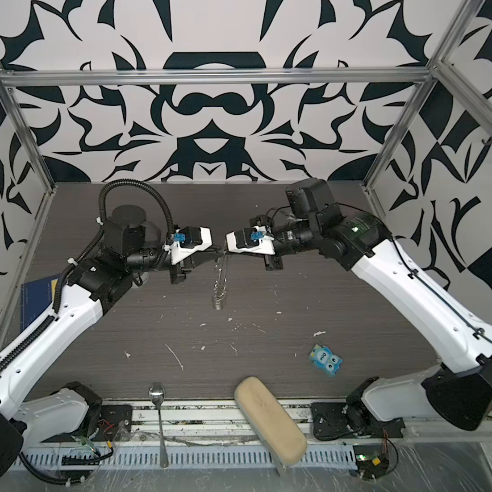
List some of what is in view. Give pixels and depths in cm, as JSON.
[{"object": "blue owl toy", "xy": [323, 356], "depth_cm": 83.4}]
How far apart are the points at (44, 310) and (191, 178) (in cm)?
85.0
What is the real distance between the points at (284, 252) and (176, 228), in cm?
20.1
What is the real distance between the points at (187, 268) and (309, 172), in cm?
82.3
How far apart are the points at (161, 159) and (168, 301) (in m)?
0.510
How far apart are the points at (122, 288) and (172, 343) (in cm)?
38.3
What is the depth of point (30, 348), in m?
0.443
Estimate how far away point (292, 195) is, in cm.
56.7
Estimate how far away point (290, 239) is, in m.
0.587
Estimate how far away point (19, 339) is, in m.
0.452
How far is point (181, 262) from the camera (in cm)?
60.0
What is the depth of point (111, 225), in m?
0.534
